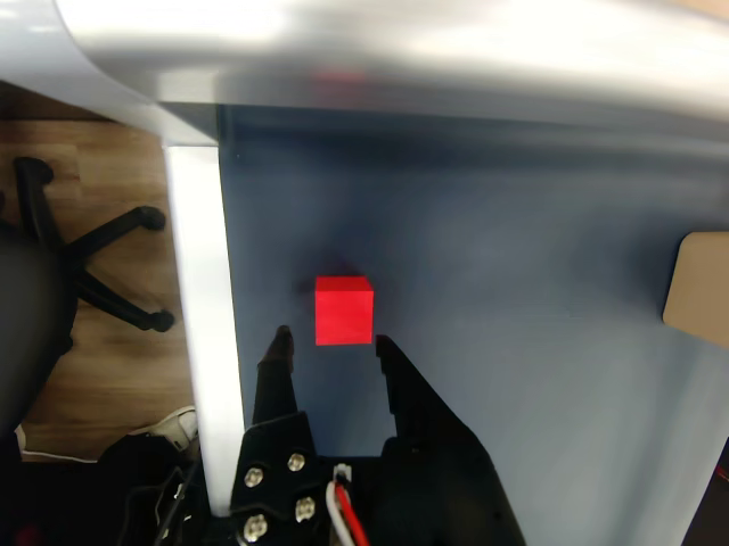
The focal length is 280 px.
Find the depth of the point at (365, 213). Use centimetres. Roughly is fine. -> 16 centimetres
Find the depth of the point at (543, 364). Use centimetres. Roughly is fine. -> 19 centimetres
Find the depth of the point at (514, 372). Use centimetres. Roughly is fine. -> 19 centimetres
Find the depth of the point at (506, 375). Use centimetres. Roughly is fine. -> 19 centimetres
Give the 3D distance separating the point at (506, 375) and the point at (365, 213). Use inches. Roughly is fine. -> 6 inches
